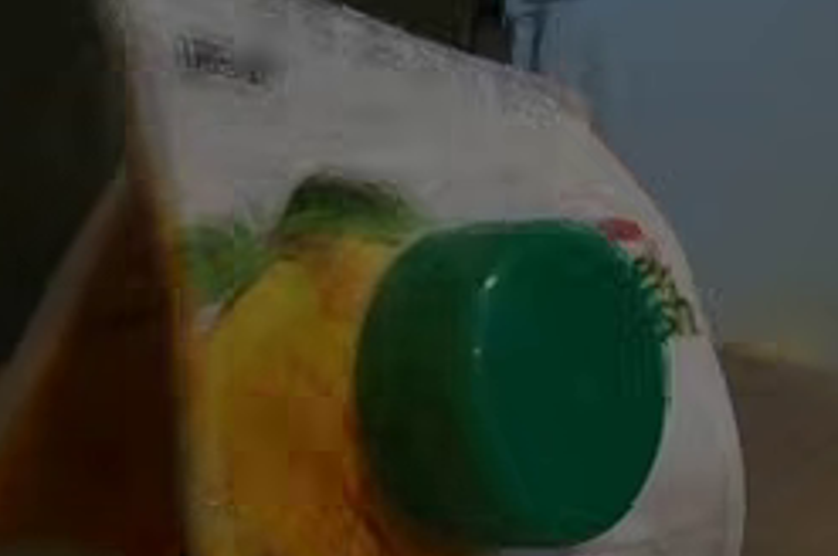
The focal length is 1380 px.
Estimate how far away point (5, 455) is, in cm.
11.1
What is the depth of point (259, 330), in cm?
9.7
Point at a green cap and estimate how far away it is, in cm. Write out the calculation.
Position in the image: (510, 350)
Edges: (512, 225), (512, 544)
Apparent size = 544 − 225 = 319 px
Physical size ≈ 2.5 cm
Distance = focal length × physical size / apparent size = 1380 × 2.5 / 319 = 10.8 cm
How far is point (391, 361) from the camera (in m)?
0.10
